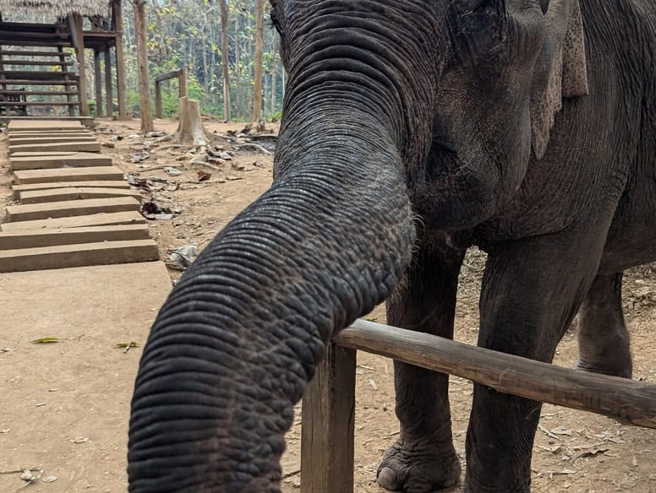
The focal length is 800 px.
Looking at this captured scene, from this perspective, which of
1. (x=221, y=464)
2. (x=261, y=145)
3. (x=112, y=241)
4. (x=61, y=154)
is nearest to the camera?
(x=221, y=464)

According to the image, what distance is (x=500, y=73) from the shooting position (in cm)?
210

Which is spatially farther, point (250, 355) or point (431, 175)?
point (431, 175)

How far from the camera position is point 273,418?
122 centimetres

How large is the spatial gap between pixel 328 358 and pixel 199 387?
1.77 meters

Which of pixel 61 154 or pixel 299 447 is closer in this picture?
pixel 299 447

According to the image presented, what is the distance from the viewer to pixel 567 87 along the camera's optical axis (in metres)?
2.51

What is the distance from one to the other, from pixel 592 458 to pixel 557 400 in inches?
65.3

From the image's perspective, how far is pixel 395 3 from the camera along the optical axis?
6.27ft

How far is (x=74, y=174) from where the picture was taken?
29.9 ft

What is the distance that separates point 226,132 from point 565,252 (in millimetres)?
14142

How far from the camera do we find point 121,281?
571 centimetres

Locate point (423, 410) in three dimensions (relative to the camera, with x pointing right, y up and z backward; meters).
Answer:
(0.39, -0.68, -3.28)

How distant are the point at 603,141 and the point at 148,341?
197cm

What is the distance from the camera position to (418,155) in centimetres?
198

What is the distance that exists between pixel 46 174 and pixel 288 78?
7818 millimetres

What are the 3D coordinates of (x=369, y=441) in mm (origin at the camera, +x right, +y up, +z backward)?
(212, -968, -3996)

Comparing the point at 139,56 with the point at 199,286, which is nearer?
the point at 199,286

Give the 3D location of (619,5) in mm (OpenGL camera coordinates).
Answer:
(1101, 915, -2918)

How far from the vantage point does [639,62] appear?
116 inches

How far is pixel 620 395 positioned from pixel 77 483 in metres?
2.21

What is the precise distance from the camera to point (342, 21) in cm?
190

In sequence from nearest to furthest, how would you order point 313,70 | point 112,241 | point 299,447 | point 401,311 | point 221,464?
point 221,464, point 313,70, point 401,311, point 299,447, point 112,241
